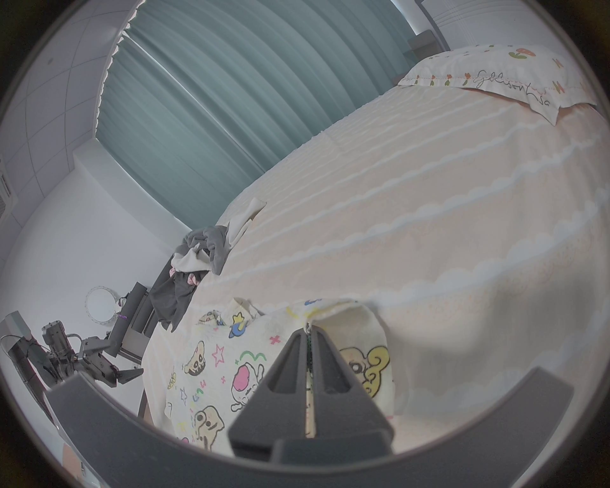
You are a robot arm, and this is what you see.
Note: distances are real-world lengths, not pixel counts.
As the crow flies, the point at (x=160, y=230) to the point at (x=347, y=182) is 268 centimetres.
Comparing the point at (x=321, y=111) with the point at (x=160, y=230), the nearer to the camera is the point at (x=321, y=111).
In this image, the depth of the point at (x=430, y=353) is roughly 8 centimetres.
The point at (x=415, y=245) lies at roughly 13 centimetres from the camera.
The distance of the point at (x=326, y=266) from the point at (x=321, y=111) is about 131 centimetres.
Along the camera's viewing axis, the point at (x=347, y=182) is 28 centimetres out.
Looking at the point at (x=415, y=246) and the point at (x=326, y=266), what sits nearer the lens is the point at (x=415, y=246).
